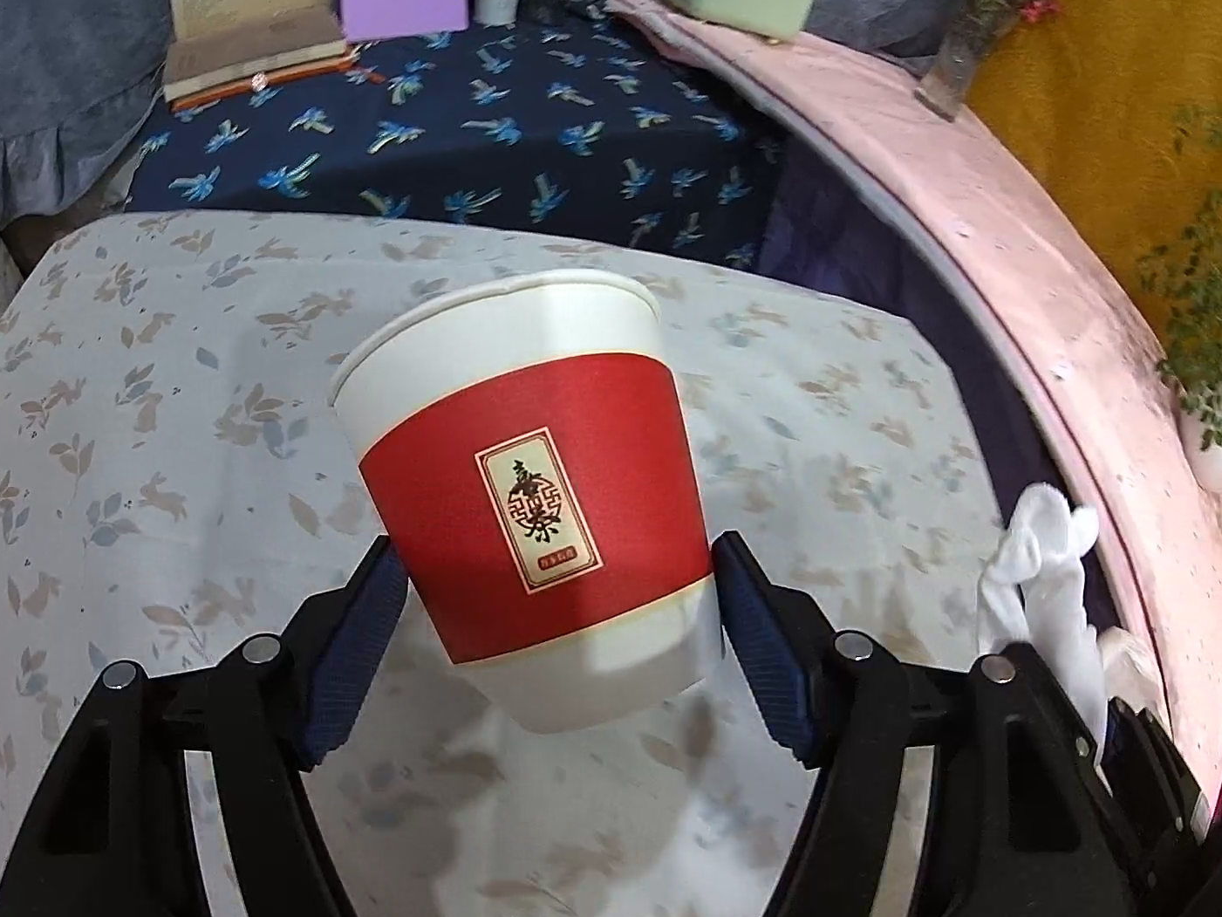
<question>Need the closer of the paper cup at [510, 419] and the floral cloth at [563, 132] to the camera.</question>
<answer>paper cup</answer>
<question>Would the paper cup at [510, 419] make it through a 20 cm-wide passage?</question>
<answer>Yes.</answer>
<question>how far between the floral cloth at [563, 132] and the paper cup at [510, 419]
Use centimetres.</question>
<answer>43.3</answer>
